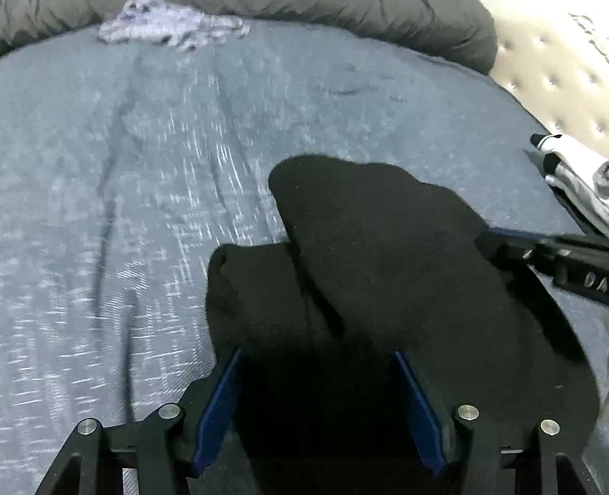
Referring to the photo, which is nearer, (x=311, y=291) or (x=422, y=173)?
(x=311, y=291)

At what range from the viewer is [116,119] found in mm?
212

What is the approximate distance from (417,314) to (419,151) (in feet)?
0.759

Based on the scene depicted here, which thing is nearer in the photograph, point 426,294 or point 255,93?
point 426,294

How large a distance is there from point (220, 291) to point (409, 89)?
472mm

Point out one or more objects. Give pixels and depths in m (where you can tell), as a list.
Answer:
- pale patterned garment (169, 26)
- black garment (389, 257): 0.141 m
- cream tufted headboard (558, 62)
- grey-blue bed sheet (71, 232): 0.142 m

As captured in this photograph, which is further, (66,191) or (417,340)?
(66,191)

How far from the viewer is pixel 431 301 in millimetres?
136

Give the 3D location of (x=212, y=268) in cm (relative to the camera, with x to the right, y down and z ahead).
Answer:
(-4.8, 1.1, 15.0)

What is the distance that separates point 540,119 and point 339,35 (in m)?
0.624

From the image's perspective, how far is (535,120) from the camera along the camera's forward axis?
610mm

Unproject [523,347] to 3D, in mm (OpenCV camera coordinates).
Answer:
(126, 56, 128)

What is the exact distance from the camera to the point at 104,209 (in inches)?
6.25

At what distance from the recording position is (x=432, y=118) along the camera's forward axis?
1.246 feet

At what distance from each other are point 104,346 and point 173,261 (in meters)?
0.061

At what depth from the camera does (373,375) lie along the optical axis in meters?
0.113

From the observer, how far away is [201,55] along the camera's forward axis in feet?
1.072

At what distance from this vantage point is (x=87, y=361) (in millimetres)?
108
